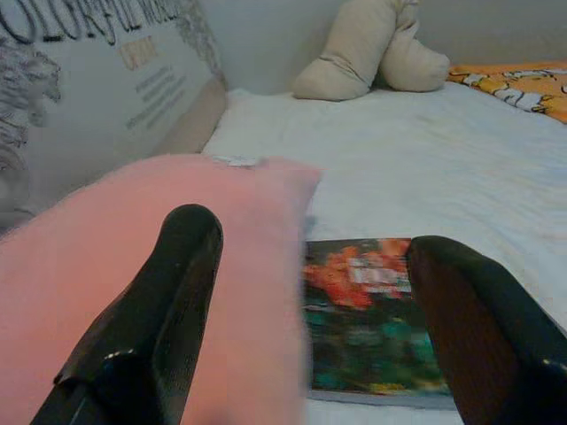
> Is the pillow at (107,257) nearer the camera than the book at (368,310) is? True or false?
True.
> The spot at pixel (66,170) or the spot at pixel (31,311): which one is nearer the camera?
That would be the spot at pixel (31,311).
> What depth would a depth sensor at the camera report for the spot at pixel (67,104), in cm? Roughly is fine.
I'd say 43 cm.
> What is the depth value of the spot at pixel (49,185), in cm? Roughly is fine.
It's about 37 cm away.
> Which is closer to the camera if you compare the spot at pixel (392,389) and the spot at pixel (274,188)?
The spot at pixel (392,389).
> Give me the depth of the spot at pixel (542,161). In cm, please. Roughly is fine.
I'd estimate 64 cm.
